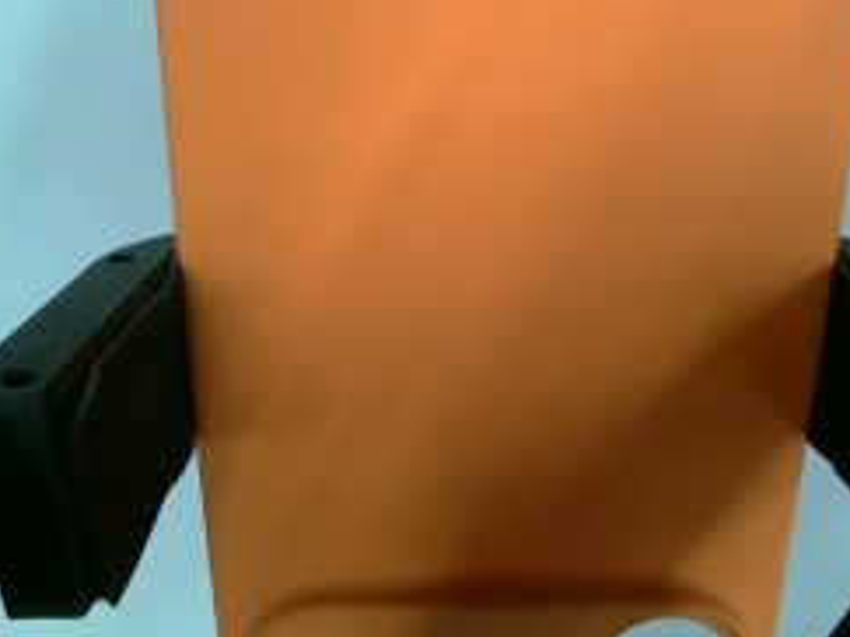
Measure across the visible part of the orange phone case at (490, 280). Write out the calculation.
Physical size ≈ 6.9 cm
Opposite edges: (187, 280), (827, 280)
Apparent size = 827 - 187 = 640 px
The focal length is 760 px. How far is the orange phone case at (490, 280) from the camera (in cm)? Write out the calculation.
Distance = focal length * physical size / apparent size = 760 * 6.9 / 640 = 8.2 cm
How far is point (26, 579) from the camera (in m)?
0.067
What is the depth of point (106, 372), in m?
0.069
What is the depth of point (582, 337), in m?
0.083
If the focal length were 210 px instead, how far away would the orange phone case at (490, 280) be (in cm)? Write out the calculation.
Distance = focal length * physical size / apparent size = 210 * 6.9 / 640 = 2.3 cm
